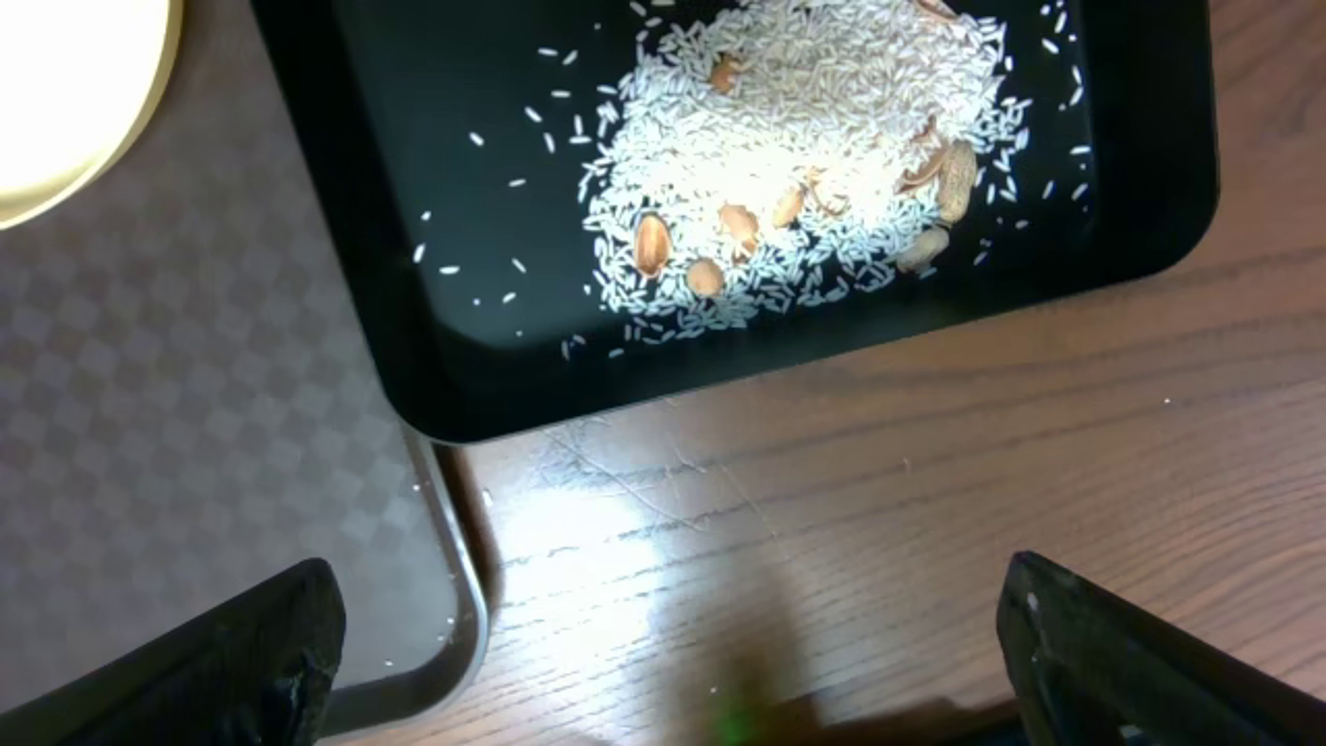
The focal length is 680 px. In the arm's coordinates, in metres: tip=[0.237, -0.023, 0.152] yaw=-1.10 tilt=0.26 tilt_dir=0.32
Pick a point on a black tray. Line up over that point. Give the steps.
Black tray: at (394, 187)
Where the gripper would land: (642, 408)
Error right in the picture ≈ -0.088 m
Error up in the picture ≈ 0.073 m
Picture right, in the arm's axes = (cos(yaw), sin(yaw)) = (cos(-1.10), sin(-1.10)) = (0.454, -0.891)
Picture up, in the arm's axes = (-sin(yaw), cos(yaw)) = (0.891, 0.454)
Move = error right * picture right + error up * picture up = -0.088 * (0.454, -0.891) + 0.073 * (0.891, 0.454) = (0.025, 0.112) m
Target = tip + move = (0.237, -0.023) + (0.025, 0.112) = (0.262, 0.089) m
Distance to move = sqrt(0.025^2 + 0.112^2) = 0.115 m
Already lined up (within 0.02 m)? 0.115 >= 0.02, so no
